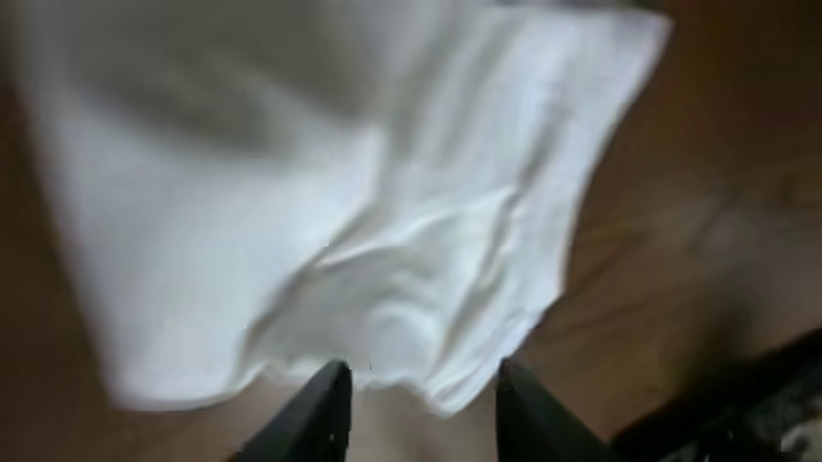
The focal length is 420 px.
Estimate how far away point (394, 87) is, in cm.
20.2
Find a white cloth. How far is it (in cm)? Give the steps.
Location: (317, 155)
Edge pixels: (53, 207), (577, 207)
Span in the image = 577 - 53 = 524 px
True span ≈ 26.9 cm
Depth = focal length × true span / span in the image = 420 × 26.9 / 524 = 21.6 cm
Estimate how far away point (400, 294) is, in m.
0.24
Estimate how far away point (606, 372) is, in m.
0.33
